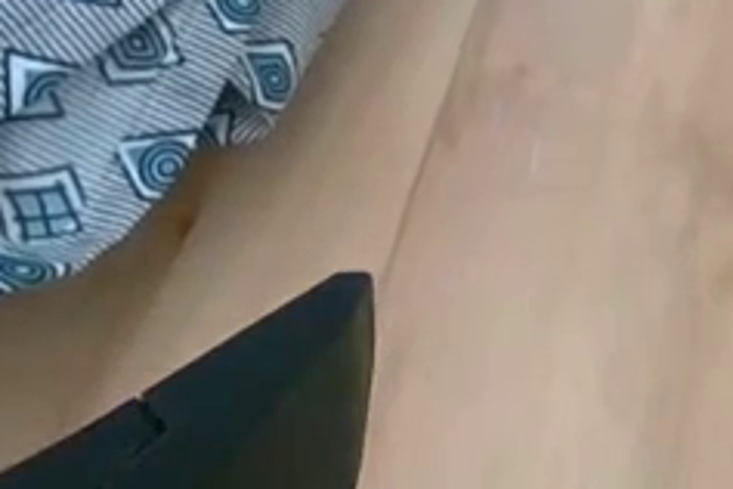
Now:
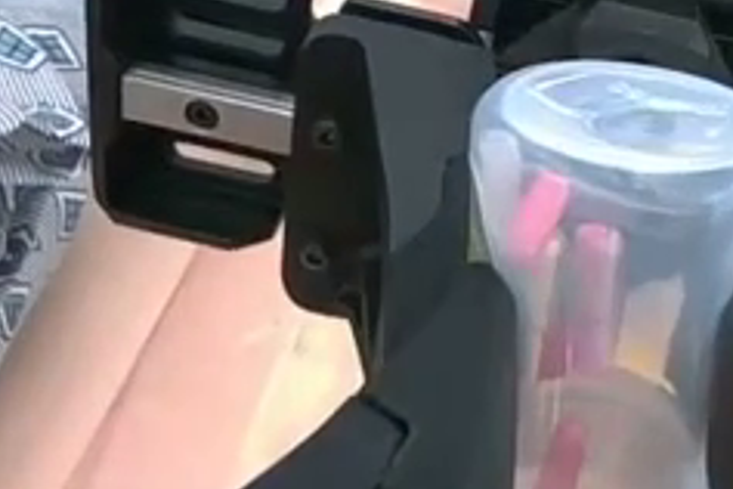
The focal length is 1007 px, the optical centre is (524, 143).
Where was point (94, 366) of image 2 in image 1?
out of view
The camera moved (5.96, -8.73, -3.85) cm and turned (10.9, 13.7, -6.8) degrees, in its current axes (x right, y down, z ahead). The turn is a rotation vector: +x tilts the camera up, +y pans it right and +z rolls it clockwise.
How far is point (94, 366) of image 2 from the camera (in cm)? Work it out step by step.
Match in image 1: out of view, so can't triangulate
Depth by eye ~ 34.0 cm
